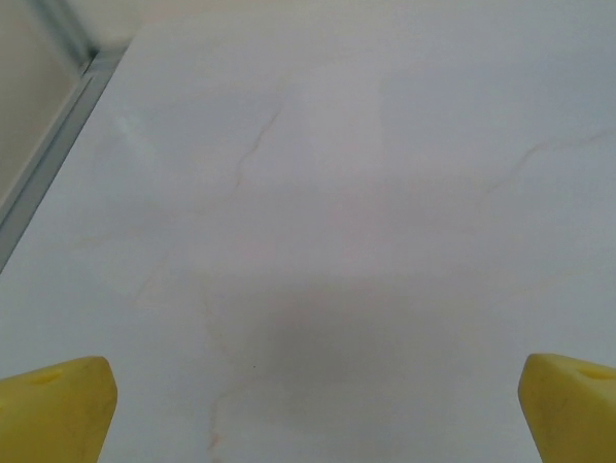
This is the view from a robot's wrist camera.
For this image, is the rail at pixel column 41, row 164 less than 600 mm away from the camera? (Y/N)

Y

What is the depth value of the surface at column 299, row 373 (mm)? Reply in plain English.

Roughly 225 mm.

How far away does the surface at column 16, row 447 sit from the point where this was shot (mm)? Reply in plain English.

Somewhere near 67 mm.

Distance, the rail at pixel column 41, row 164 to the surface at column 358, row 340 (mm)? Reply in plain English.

They're about 388 mm apart.

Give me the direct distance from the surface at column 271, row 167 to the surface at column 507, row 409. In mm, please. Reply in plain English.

226 mm or so.

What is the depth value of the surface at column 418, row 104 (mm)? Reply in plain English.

335 mm or so.

